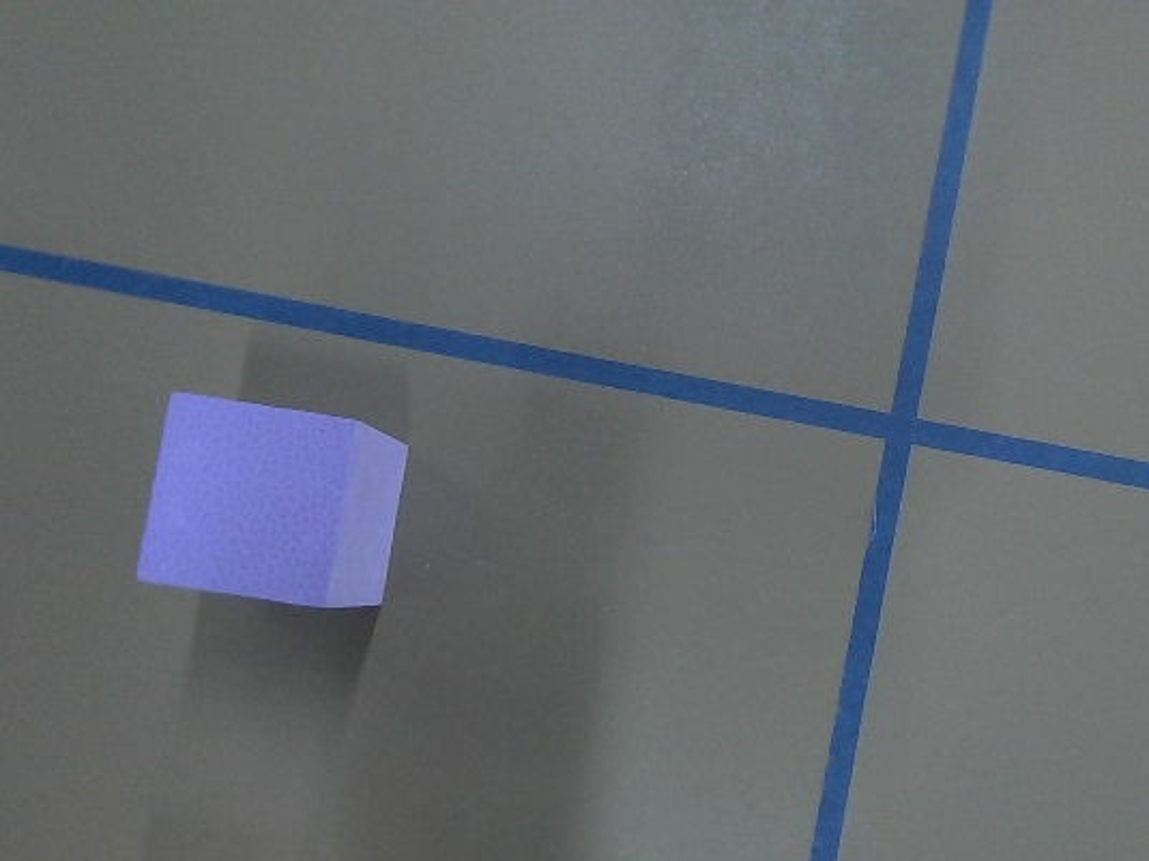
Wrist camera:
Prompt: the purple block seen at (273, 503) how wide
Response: 7.9 cm

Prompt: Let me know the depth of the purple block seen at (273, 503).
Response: 31.4 cm

